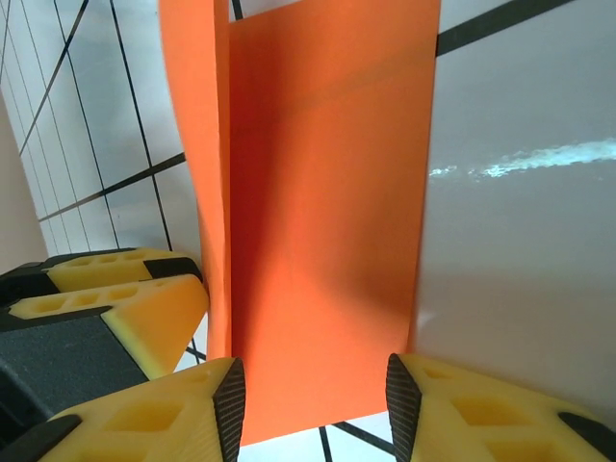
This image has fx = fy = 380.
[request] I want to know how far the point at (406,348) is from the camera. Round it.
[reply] 10 centimetres.
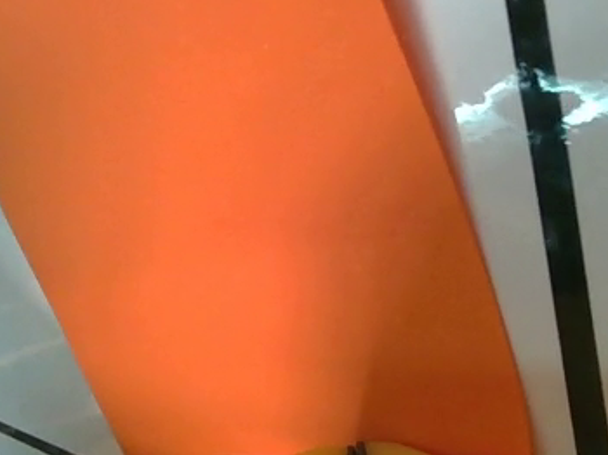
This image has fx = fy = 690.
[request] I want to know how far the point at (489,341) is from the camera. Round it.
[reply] 7 centimetres.
